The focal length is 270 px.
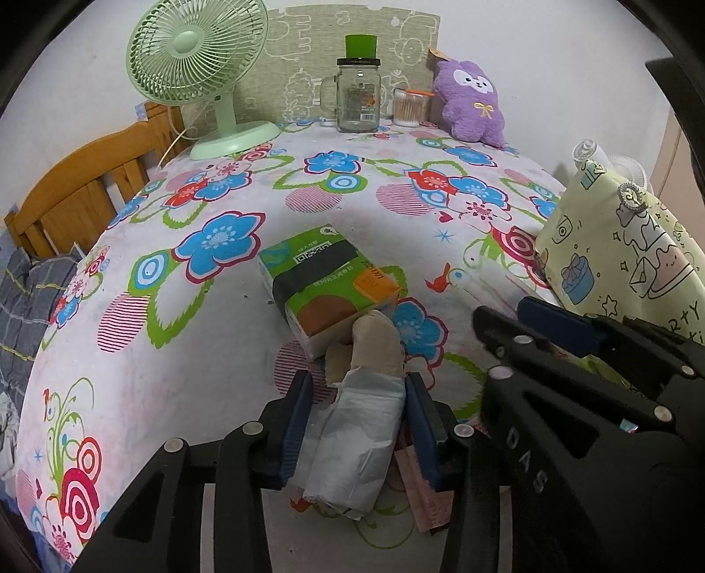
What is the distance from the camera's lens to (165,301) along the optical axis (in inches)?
6.24

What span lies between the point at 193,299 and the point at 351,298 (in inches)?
4.39

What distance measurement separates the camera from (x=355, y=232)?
0.202 m

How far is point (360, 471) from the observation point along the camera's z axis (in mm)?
85

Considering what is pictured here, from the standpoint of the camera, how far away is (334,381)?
120mm

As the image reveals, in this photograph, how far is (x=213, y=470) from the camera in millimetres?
60

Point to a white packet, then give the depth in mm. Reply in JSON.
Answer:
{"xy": [358, 441], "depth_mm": 93}

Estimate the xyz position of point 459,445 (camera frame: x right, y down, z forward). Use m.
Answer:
(0.030, 0.039, 0.066)

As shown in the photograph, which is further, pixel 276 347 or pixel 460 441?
pixel 276 347

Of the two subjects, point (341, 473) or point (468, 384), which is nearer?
point (341, 473)

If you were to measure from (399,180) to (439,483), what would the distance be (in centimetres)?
27.4

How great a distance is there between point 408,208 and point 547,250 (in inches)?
4.89

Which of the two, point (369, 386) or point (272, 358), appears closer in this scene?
point (369, 386)

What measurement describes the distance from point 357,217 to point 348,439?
6.84 inches

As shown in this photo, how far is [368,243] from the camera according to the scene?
0.634ft

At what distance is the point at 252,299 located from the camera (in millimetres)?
160

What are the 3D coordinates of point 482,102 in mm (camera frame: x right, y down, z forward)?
(237, -384, 355)

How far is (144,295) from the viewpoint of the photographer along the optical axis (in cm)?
16.2

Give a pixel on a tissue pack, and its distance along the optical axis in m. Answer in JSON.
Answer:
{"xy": [328, 287], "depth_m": 0.134}
